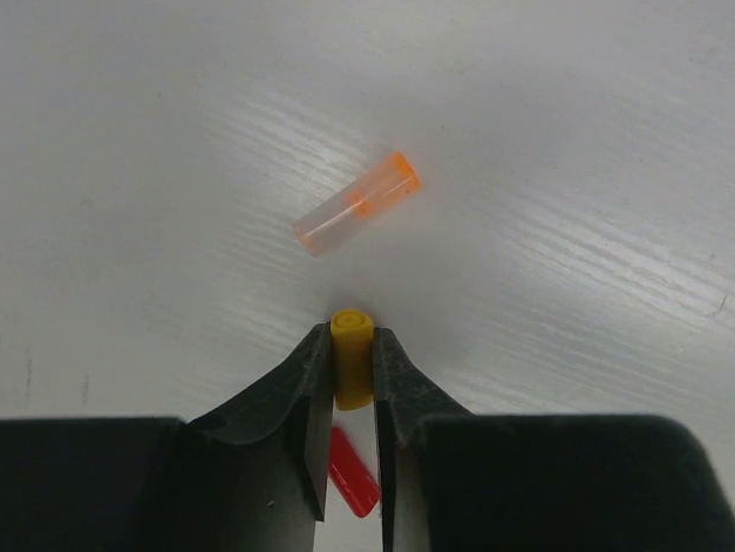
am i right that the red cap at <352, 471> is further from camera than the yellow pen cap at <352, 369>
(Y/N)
Y
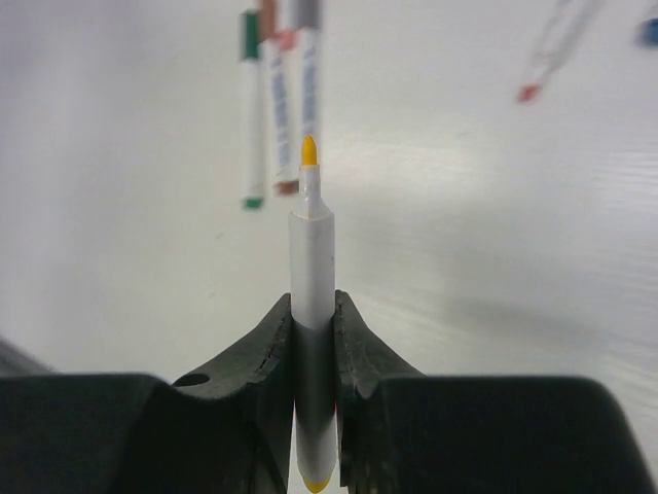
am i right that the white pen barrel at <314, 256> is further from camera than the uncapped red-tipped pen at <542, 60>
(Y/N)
N
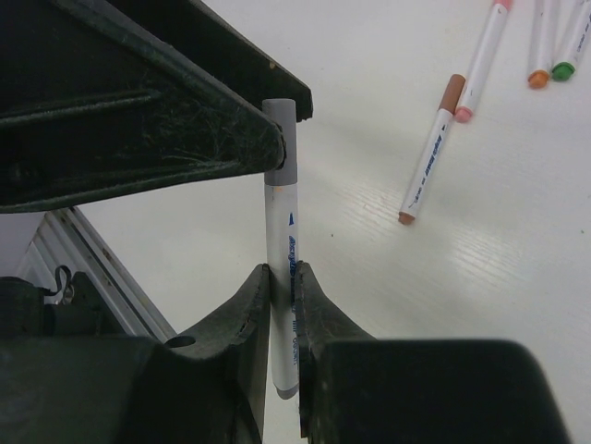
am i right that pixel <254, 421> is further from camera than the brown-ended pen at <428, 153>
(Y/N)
N
